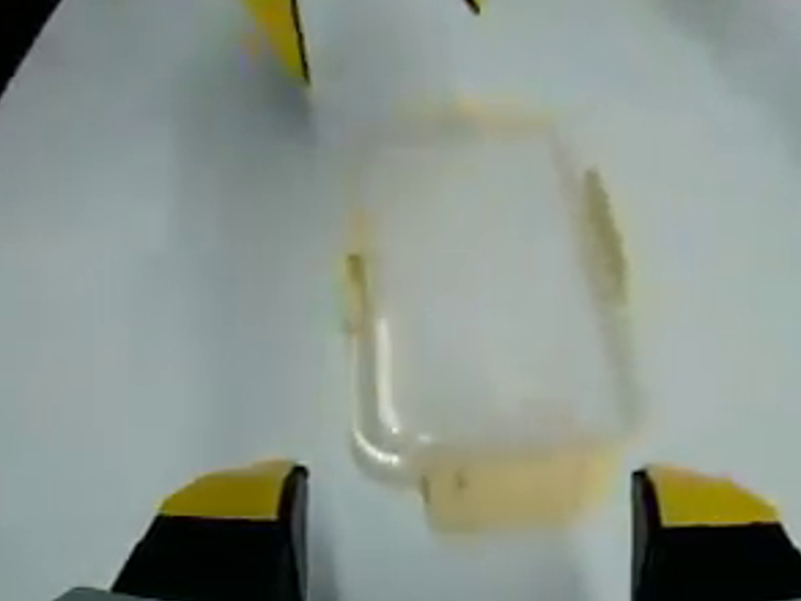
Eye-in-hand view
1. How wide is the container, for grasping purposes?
Side to side, the width of the container is about 11.5 centimeters.
